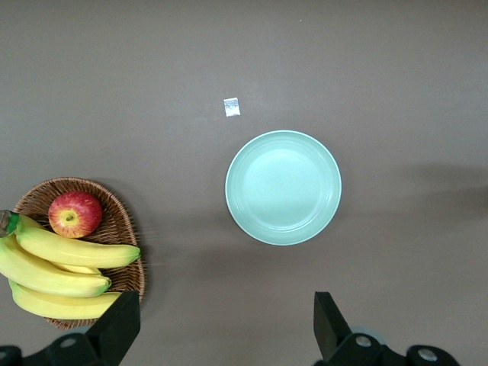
<question>How deep is the pale green plate at 284,188 relative to the fingertips, in the gripper's pointing direction? Roughly is fine.</question>
<answer>Estimated 36 cm.</answer>
<question>Hey, is the wicker basket at 116,228 within 30 cm of your fingertips right now? True or false?</question>
<answer>False</answer>
<question>As the gripper's camera sees it, which way, up or down, to aim at the pale green plate at 284,188?</question>
<answer>It's up.</answer>
<question>My fingers vs the pale green plate at 284,188: how far apart, left to right? Roughly is fine.</question>
<answer>8 cm to the right, more or less.</answer>
